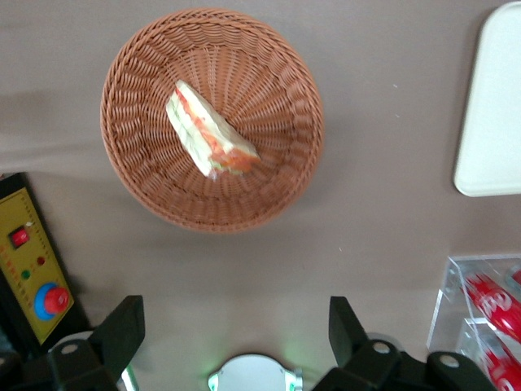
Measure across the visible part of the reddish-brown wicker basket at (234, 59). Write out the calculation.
True size ~ 28.8 cm
Opposite edges: (101, 120), (322, 120)
Size in the image = 322 - 101 = 221 px
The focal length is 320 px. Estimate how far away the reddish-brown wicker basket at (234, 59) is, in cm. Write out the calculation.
Depth = focal length * true size / size in the image = 320 * 28.8 / 221 = 41.7 cm
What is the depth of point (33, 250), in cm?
48.9
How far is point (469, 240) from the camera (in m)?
0.545
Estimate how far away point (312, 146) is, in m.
0.423
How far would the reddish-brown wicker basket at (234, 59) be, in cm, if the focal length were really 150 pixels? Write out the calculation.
Depth = focal length * true size / size in the image = 150 * 28.8 / 221 = 19.5 cm
